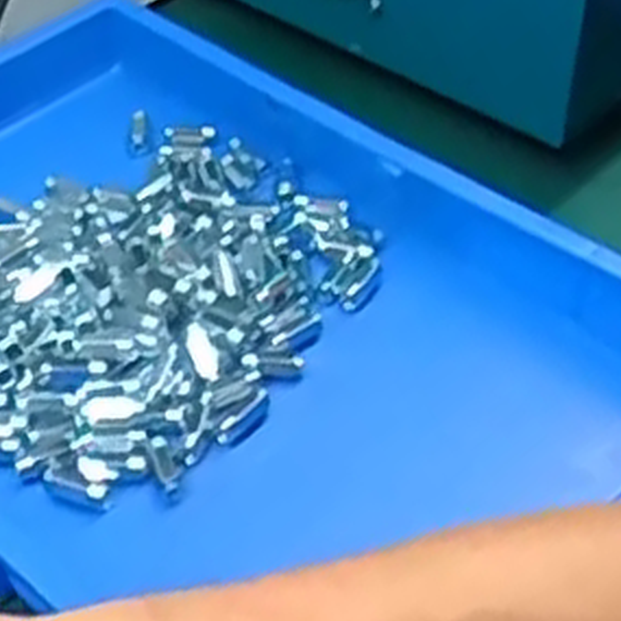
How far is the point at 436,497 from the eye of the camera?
21.87 inches

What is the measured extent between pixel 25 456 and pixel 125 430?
42 mm

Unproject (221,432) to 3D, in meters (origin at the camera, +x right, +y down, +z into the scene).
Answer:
(-0.038, 0.051, 0.544)

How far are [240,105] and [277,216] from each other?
81mm

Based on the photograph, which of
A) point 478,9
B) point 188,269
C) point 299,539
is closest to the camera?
point 299,539

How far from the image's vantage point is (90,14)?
721 millimetres

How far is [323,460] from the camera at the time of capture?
55.3 cm

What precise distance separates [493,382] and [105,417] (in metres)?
0.176

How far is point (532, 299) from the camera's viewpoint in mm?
599

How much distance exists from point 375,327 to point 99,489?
0.496 feet

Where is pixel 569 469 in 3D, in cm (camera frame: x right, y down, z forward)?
(11.2, 6.8, 56.1)

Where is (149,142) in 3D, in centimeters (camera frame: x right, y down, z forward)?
(-8.8, -9.1, 68.1)

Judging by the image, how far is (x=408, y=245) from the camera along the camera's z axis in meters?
0.625

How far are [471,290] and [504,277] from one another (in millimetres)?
17

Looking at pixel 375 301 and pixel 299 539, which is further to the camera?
pixel 375 301

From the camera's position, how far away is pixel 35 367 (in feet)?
1.837

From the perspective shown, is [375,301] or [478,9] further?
[478,9]

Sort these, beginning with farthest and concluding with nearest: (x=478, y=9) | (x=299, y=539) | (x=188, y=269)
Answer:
(x=478, y=9)
(x=188, y=269)
(x=299, y=539)

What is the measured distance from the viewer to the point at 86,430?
1.765 feet

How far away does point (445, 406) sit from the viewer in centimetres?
57.8

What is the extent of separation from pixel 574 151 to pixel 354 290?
0.550 ft

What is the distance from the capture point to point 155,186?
644 mm

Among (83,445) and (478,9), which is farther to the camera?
(478,9)
